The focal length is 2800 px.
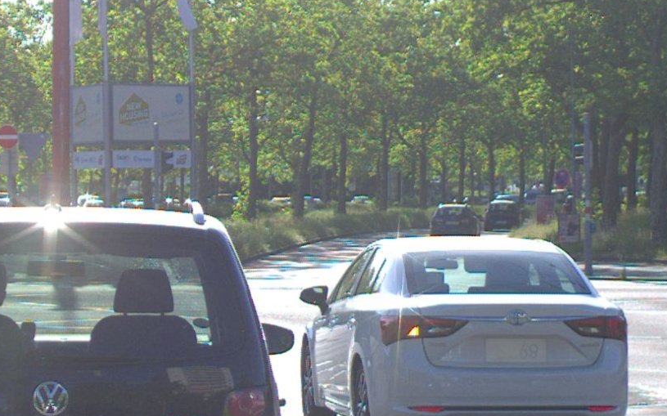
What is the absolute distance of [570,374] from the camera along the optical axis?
17.8m

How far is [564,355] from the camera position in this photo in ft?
58.3

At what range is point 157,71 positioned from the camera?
7817 cm

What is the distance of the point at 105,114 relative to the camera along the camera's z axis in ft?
243

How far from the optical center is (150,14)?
3145 inches

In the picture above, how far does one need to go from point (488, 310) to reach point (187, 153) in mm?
47743

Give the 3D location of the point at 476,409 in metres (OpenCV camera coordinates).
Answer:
(0.90, 1.26, 17.63)

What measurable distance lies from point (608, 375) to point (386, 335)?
1656 mm

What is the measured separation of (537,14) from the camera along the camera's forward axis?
7793 cm

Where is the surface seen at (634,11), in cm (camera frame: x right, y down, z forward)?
(791, -512, 7397)

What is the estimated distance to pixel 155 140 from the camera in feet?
238

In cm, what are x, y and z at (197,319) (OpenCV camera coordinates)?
(-45, 37, 925)

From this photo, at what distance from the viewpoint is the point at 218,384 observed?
920 centimetres

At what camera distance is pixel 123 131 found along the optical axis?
7281cm
